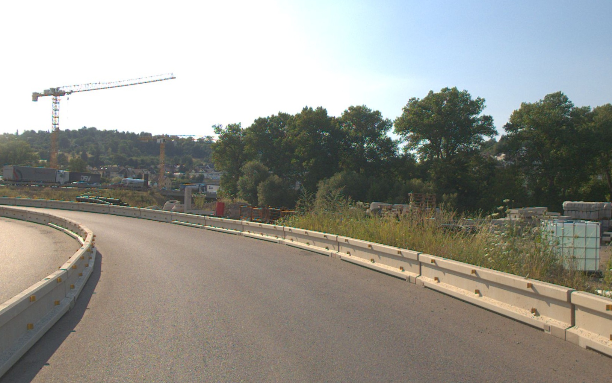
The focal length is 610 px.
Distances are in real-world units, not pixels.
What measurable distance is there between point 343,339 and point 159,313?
106 inches

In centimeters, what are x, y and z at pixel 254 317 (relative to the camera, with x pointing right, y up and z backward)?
(-65, -149, -752)

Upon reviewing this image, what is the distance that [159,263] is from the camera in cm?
1311

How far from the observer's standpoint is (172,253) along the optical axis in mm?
15401

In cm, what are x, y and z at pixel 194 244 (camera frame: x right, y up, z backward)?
(-334, -151, -1803)

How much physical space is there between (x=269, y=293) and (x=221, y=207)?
1295 inches

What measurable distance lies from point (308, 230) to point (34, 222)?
698 inches

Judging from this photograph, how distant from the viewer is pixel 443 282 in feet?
31.3

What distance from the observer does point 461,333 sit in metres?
6.70

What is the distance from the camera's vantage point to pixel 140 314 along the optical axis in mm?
7671

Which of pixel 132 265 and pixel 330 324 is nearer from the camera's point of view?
pixel 330 324

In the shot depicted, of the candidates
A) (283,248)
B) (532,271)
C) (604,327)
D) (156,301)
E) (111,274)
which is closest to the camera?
(604,327)

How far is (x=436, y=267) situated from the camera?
32.2ft

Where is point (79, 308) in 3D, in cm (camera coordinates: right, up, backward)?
(-303, -149, -806)

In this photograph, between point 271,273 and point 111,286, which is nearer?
point 111,286

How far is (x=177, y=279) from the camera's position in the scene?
35.5 feet

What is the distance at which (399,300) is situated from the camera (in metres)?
8.68

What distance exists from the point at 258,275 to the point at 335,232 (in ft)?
13.7

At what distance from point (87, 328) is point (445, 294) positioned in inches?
203

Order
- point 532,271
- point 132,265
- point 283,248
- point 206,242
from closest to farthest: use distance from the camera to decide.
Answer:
point 532,271
point 132,265
point 283,248
point 206,242

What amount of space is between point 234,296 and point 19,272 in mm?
5396

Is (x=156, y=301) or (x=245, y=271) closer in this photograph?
(x=156, y=301)

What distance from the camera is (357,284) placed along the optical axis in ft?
33.6
